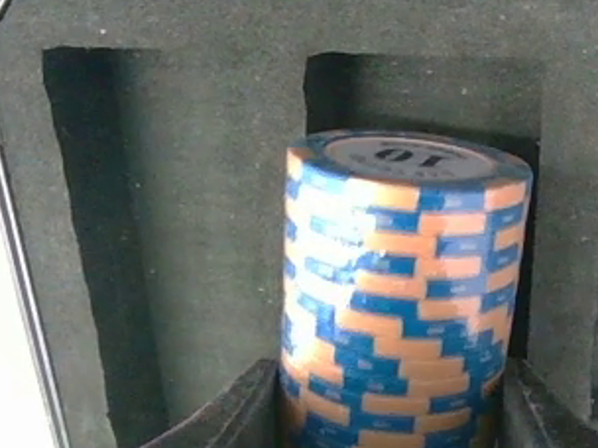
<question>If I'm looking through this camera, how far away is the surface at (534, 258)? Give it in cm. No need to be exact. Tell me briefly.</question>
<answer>Close to 13 cm.</answer>
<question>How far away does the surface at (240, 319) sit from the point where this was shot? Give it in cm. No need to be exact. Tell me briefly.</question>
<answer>Roughly 18 cm from the viewpoint.</answer>
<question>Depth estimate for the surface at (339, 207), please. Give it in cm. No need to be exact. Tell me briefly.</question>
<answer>The camera is 11 cm from the surface at (339, 207).</answer>
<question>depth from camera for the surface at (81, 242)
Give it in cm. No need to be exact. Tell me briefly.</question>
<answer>Estimated at 17 cm.</answer>
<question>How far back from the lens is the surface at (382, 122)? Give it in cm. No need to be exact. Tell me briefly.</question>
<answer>Maybe 15 cm.</answer>
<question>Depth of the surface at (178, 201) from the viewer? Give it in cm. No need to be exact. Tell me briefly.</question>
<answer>About 18 cm.</answer>
